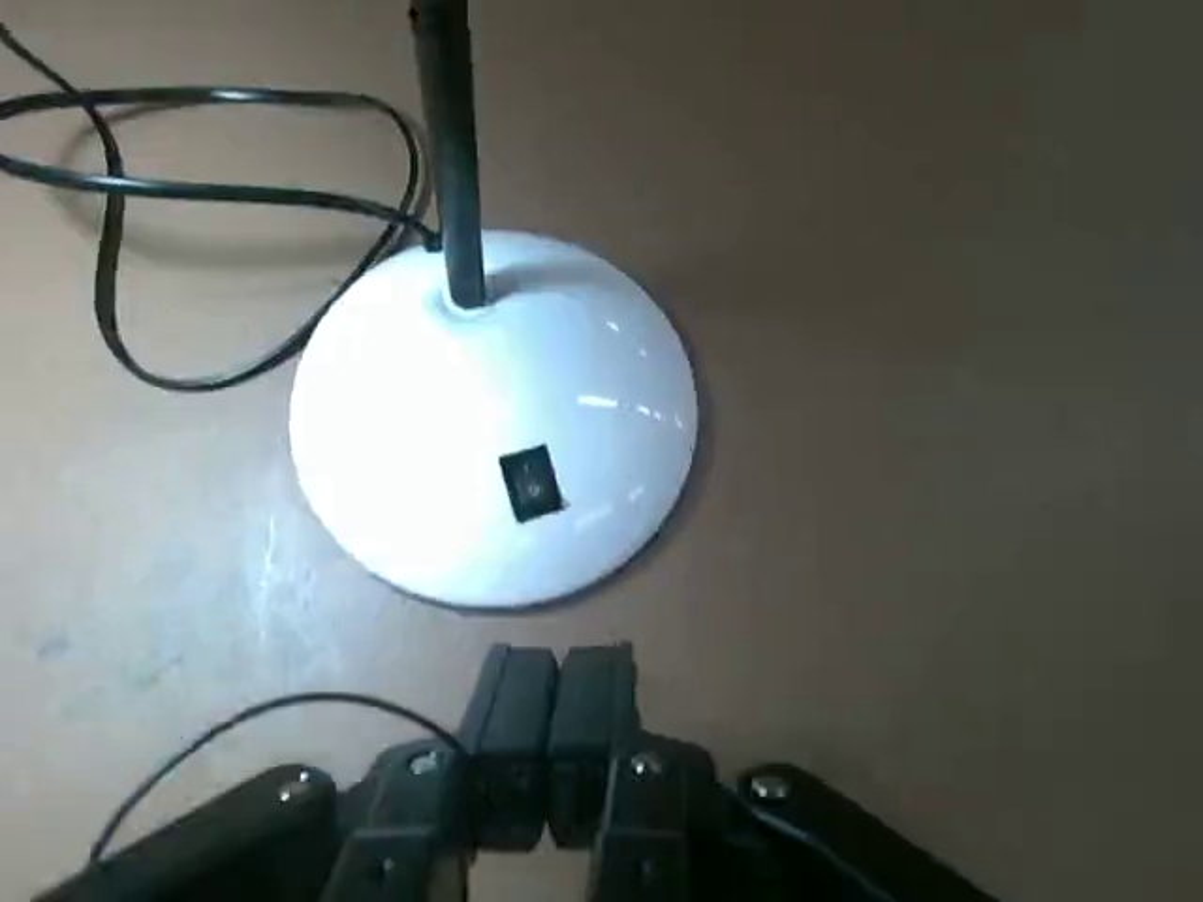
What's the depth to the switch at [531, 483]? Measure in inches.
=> 9.5
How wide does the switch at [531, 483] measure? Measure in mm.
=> 16
